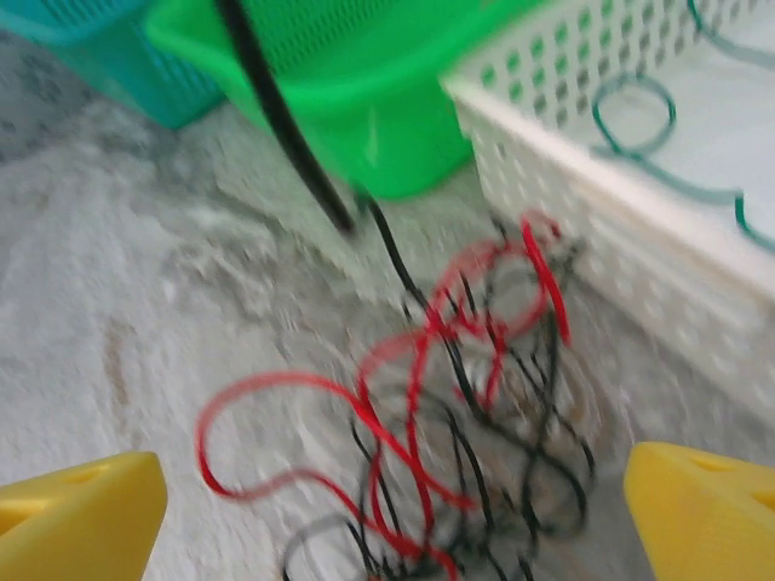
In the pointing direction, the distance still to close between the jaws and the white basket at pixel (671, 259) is 6.7 centimeters.
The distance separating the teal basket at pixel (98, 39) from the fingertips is 37.0 centimeters.
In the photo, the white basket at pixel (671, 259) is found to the right of the gripper.
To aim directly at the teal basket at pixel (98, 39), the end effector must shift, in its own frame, up.
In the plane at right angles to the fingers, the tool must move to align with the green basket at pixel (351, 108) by 1.6 centimeters to the left and 5.7 centimeters up.
